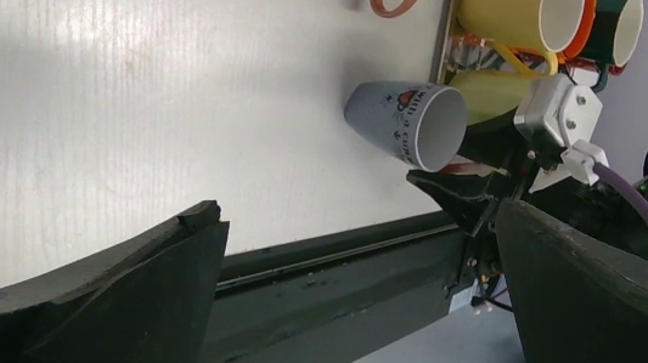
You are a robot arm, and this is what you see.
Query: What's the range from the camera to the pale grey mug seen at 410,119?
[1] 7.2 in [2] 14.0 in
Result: [2]
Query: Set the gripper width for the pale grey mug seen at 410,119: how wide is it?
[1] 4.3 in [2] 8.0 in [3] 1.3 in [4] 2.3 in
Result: [4]
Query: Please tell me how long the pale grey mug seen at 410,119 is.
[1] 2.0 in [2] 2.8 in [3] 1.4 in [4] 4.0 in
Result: [4]
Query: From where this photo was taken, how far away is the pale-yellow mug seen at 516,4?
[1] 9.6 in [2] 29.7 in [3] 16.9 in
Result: [3]
